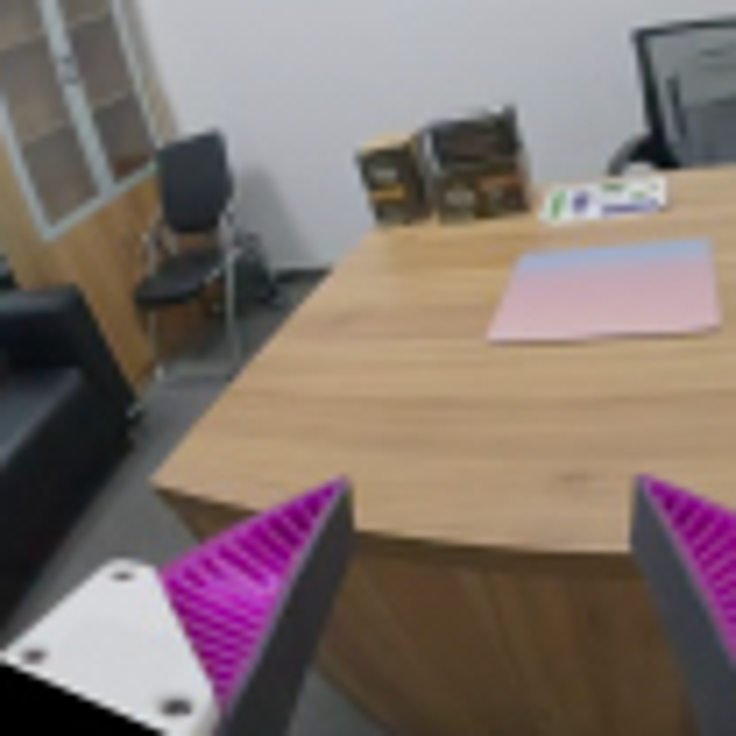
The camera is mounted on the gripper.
Question: Say the depth of the spot at pixel (279, 286). Round it.
Answer: About 295 cm

Question: Point to the large wooden table. Not visible? Then just say "null".
Answer: (534, 414)

Question: Given the pink mat and the spot at pixel (463, 279), return the one closer to the camera. Not visible? Then just say "null".
Answer: The pink mat

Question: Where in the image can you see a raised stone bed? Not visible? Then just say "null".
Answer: null

Question: What is the depth value of the wooden cabinet at (53, 95)? Round it. Not visible? Then just say "null".
Answer: About 204 cm

Question: Let me know the depth of the spot at pixel (598, 477). Round it.
Answer: About 48 cm

